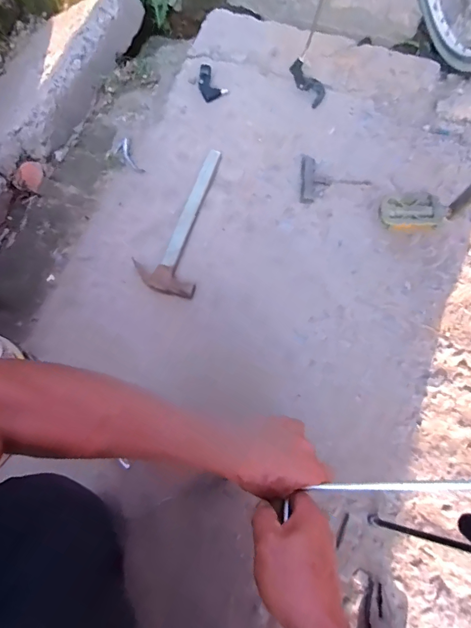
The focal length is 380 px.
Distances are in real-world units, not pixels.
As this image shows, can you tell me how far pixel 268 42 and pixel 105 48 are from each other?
0.41m

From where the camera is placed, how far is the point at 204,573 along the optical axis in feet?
1.77

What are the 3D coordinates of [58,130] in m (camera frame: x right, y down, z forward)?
(-0.406, -0.421, 0.868)

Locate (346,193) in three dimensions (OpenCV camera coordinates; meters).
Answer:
(0.221, -0.239, 0.750)

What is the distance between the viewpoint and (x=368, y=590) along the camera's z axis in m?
0.52

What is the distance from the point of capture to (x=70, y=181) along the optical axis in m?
0.80

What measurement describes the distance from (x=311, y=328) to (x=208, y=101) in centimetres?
57.1

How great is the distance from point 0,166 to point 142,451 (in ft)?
2.74

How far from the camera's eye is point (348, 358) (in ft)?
2.09

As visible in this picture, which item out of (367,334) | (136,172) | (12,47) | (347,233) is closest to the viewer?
(367,334)

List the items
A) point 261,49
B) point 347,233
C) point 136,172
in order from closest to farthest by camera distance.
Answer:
point 347,233, point 136,172, point 261,49

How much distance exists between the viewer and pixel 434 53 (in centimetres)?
97.5

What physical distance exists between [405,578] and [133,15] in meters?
1.37

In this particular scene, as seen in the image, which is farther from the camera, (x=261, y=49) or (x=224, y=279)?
(x=261, y=49)

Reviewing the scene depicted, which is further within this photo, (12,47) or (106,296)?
(12,47)

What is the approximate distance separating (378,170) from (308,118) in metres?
0.20

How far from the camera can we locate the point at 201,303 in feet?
2.23

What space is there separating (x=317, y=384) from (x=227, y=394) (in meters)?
0.15

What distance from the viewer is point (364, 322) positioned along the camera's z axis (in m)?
0.66

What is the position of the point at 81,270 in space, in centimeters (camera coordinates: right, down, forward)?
(-29.6, -8.3, 72.3)

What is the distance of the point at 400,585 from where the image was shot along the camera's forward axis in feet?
1.73

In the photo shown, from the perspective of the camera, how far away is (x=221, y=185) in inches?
30.54

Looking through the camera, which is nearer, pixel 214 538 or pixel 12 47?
pixel 214 538
